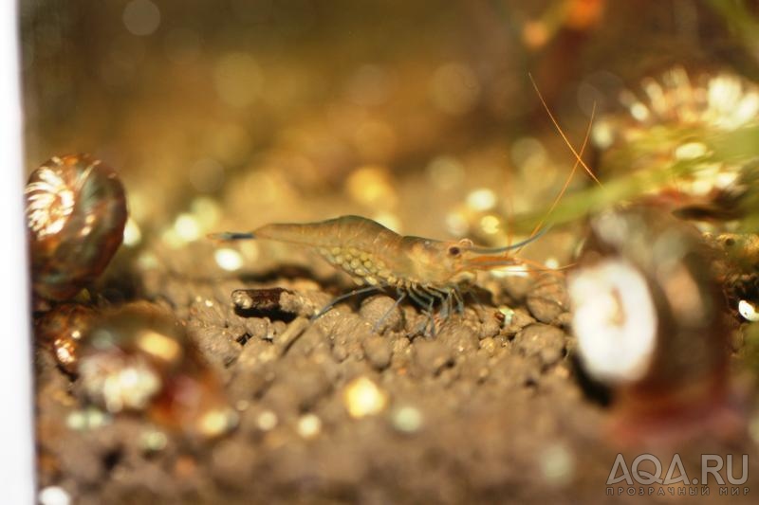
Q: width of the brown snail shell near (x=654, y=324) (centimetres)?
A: 1.1
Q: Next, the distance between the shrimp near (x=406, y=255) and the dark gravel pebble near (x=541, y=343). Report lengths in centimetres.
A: 1.7
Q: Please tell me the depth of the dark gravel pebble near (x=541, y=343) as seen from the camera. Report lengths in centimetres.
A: 7.9
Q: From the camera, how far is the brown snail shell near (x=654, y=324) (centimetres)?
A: 6.9
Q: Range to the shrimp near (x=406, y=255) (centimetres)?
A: 9.0
